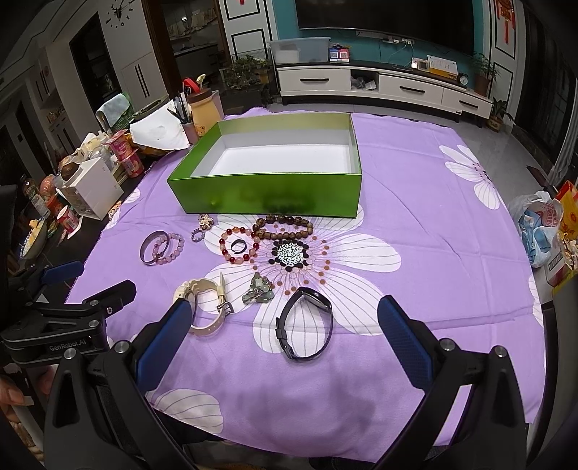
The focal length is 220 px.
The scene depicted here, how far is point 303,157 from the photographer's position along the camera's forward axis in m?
0.403

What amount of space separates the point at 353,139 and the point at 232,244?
0.244 metres

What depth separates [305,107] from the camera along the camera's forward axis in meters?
1.666

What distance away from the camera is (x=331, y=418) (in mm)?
152

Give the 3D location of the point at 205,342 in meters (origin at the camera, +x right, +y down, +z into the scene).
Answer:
(-0.089, 0.119, 0.215)

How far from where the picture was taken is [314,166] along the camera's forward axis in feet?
1.250

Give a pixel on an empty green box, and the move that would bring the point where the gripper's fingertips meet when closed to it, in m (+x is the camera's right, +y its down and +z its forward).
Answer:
(267, 195), offset (-0.025, -0.088, 0.161)

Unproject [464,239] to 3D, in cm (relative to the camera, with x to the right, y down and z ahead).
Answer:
(25.9, 0.7, 24.8)

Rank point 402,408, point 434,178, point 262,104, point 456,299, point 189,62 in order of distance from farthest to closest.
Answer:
point 189,62 → point 262,104 → point 434,178 → point 456,299 → point 402,408

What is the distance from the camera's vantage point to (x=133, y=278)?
0.278 metres

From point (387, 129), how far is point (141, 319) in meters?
0.614

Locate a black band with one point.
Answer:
(305, 327)

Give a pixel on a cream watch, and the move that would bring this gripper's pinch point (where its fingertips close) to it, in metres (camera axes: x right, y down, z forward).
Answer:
(204,307), offset (-0.098, 0.050, 0.113)

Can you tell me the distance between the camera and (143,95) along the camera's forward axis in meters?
2.015

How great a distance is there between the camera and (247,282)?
25.9 cm

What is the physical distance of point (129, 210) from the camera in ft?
1.258

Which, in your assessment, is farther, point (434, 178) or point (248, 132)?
point (248, 132)

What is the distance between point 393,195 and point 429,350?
29.8 cm

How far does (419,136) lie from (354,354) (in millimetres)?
502

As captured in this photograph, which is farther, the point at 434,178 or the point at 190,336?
the point at 434,178
